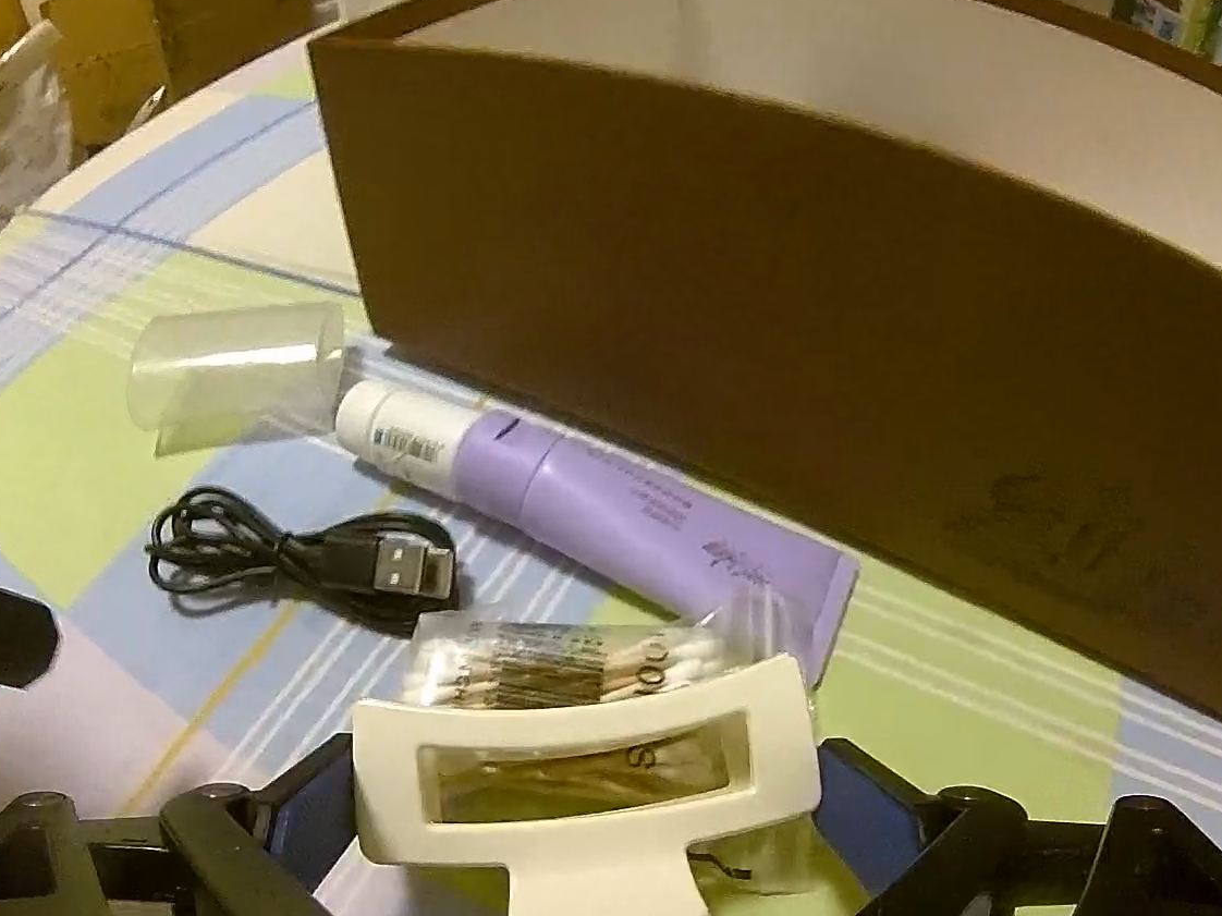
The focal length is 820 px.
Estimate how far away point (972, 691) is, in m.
0.197
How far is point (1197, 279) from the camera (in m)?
0.116
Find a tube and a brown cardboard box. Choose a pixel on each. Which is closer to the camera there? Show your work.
Tube: at (626, 521), depth ≈ 20.9 cm
Brown cardboard box: at (948, 265), depth ≈ 14.9 cm
Comparison: 14.9 < 20.9
Closer to the camera: brown cardboard box
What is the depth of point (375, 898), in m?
0.168
